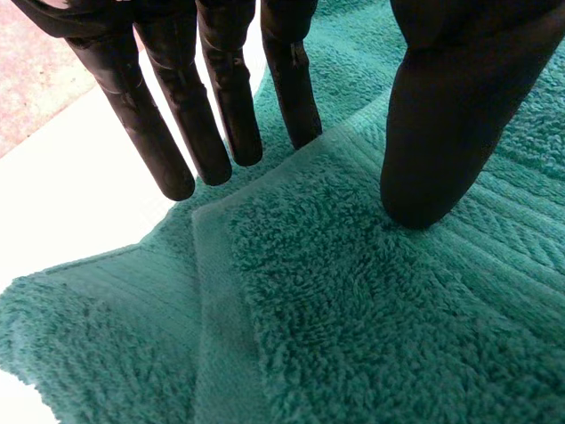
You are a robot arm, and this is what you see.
The camera is separated from the point at (x=80, y=65) by 0.492 metres.
The point at (x=32, y=49) lies at roughly 0.455 metres from the camera.
The range from the camera to the point at (x=30, y=131) is 0.480 metres.
The distance from the camera to the point at (x=42, y=135) comes out to 0.461 metres.
Judging by eye, the point at (x=11, y=114) is 0.463 metres from the camera.
Measured in 3D, the distance from the point at (x=42, y=135) to the point at (x=4, y=96) is 0.066 metres.
Looking through the camera, the point at (x=4, y=96) is about 0.452 metres away.
The point at (x=11, y=114) and the point at (x=80, y=65) are 0.112 metres apart.
